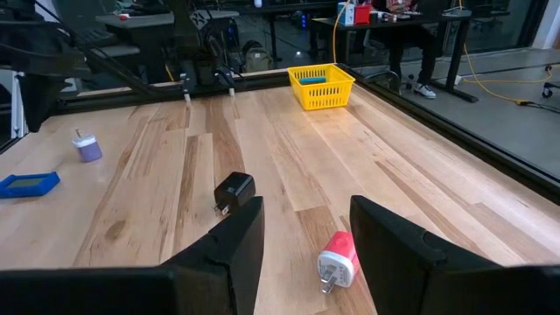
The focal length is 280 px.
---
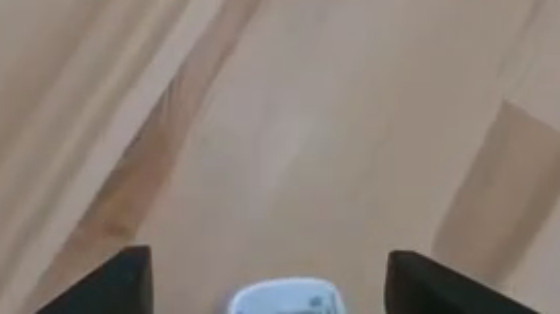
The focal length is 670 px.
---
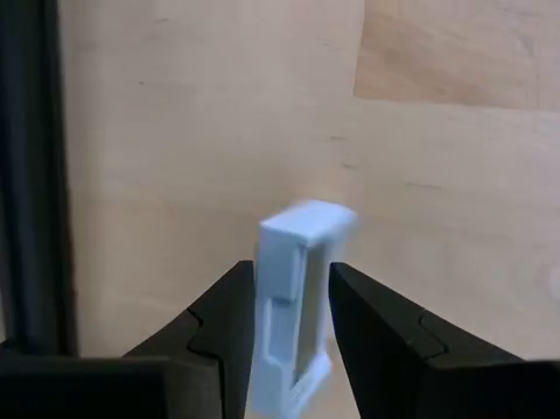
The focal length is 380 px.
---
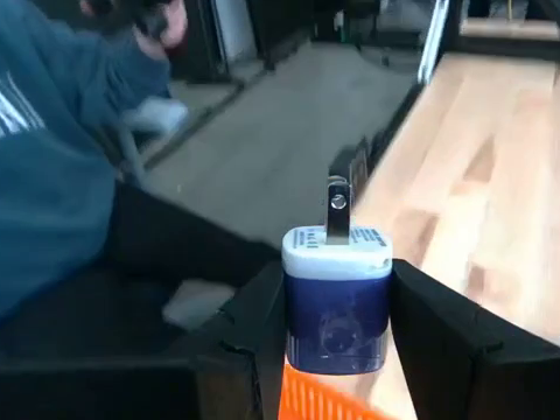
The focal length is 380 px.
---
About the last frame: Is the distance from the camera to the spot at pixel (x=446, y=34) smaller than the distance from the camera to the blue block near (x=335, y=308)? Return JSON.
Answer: {"value": false}
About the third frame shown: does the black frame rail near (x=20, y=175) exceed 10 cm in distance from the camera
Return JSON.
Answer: {"value": true}
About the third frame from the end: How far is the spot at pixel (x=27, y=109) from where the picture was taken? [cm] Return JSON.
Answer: {"value_cm": 18.9}
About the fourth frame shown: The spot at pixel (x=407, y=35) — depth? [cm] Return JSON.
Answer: {"value_cm": 76.1}
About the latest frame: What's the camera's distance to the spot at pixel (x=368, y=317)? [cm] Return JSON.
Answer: {"value_cm": 9.1}
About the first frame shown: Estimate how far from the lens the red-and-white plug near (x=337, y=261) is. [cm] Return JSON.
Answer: {"value_cm": 22.0}
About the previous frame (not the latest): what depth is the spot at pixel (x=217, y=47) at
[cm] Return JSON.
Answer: {"value_cm": 12.1}
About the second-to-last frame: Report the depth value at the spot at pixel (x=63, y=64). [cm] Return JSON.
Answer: {"value_cm": 12.8}
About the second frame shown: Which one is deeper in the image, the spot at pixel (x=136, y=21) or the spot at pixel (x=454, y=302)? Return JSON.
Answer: {"value": "spot at pixel (x=136, y=21)"}
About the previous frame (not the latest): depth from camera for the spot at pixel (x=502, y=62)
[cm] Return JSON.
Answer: {"value_cm": 11.2}
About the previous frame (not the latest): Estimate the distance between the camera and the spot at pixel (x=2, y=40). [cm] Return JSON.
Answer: {"value_cm": 11.6}
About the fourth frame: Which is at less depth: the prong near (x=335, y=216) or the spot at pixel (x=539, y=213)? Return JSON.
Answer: {"value": "prong near (x=335, y=216)"}
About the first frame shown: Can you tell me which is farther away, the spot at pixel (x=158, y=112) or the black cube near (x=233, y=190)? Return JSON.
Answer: {"value": "spot at pixel (x=158, y=112)"}
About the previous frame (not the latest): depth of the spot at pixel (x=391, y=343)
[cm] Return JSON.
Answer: {"value_cm": 6.5}
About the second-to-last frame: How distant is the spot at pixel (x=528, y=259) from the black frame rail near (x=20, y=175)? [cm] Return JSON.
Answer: {"value_cm": 17.5}
